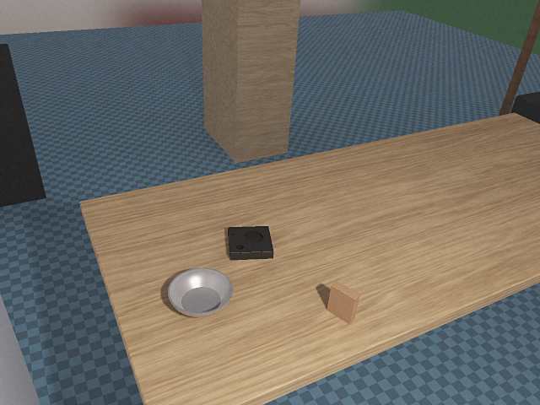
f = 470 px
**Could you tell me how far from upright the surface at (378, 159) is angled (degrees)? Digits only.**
90

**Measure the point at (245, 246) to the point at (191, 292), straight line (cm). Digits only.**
15.3

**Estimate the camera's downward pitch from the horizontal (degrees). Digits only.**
34

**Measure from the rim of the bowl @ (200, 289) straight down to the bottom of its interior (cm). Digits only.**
2.8

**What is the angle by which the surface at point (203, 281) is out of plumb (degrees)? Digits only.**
44

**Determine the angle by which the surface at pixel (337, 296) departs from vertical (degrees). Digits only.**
0

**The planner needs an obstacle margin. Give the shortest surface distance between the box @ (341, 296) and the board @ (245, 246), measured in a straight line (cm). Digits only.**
16.5

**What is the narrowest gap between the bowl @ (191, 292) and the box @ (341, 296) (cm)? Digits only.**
17.1

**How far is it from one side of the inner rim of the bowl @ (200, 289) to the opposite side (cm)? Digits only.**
10.9

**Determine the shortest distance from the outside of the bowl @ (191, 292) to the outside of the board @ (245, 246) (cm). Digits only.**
6.9

